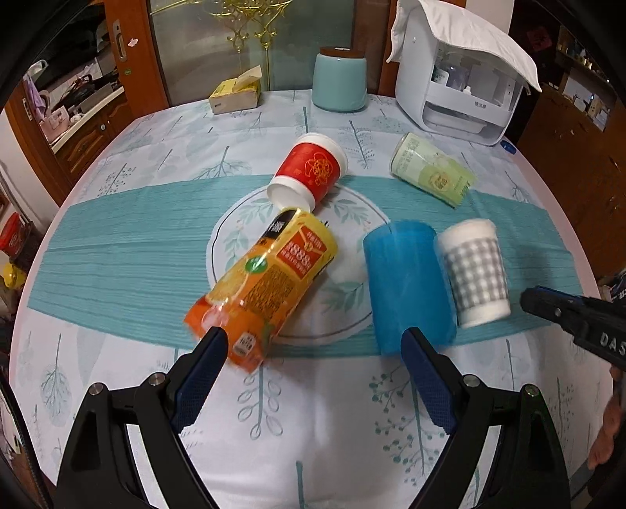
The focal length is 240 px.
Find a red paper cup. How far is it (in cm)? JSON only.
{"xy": [308, 172], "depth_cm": 22.4}
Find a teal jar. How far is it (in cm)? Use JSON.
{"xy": [339, 84], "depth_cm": 35.8}
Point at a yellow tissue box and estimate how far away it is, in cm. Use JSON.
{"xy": [234, 96], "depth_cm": 39.0}
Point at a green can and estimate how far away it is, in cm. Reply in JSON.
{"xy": [432, 174], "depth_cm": 25.2}
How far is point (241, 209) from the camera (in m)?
0.267
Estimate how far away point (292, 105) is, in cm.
42.7
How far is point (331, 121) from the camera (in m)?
0.387
